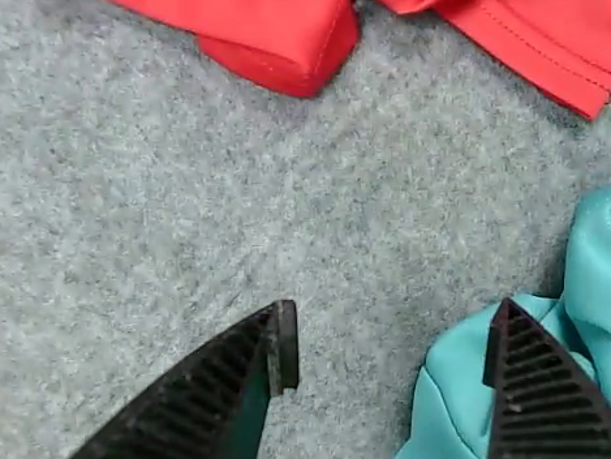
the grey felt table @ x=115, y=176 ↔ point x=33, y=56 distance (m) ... 0.045
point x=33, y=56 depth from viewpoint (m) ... 0.188
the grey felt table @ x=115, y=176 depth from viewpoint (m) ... 0.190
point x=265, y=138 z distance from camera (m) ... 0.193
